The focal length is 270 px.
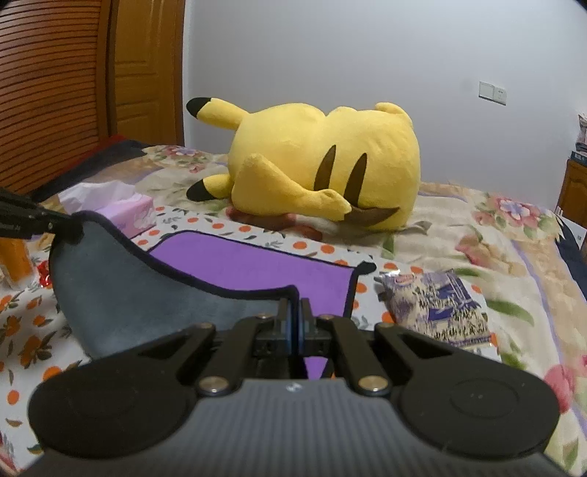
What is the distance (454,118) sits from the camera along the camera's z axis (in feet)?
3.726

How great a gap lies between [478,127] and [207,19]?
5.931 ft

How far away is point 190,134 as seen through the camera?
5.827 ft

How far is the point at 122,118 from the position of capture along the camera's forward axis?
4.049 feet

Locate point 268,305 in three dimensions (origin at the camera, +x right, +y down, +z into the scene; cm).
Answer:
(-1.7, 4.1, 17.0)

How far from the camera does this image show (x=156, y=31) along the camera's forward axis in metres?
1.173

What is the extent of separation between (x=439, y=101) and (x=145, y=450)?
1.545 m

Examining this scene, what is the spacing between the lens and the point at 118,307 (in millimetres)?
174

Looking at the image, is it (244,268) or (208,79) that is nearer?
(244,268)

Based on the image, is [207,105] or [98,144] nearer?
[207,105]

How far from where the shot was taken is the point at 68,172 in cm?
58.8

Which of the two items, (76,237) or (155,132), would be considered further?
(155,132)

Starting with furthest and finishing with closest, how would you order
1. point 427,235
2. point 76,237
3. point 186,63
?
point 186,63
point 427,235
point 76,237

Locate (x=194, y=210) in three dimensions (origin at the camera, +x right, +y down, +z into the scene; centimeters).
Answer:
(-20.8, -6.3, 53.5)

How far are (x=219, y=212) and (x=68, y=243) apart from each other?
0.352 metres

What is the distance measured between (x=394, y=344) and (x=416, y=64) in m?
1.507

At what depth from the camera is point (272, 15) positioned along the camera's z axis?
119.7 centimetres

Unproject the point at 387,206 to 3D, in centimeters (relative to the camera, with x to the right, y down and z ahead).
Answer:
(15.4, -5.7, 43.0)

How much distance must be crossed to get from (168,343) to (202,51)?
1990mm

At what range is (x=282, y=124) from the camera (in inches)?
18.34

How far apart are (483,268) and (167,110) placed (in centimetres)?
190.2

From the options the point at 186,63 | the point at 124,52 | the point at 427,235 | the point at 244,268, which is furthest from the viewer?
the point at 186,63

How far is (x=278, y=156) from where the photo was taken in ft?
1.493
